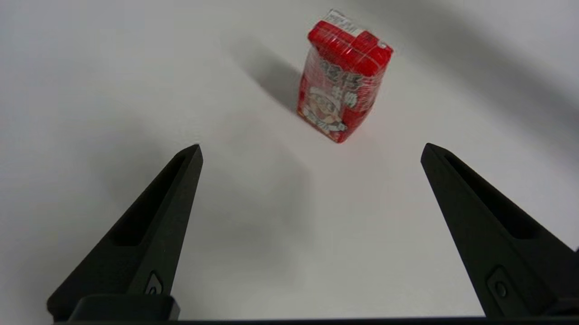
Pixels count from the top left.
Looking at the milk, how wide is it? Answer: 53 millimeters
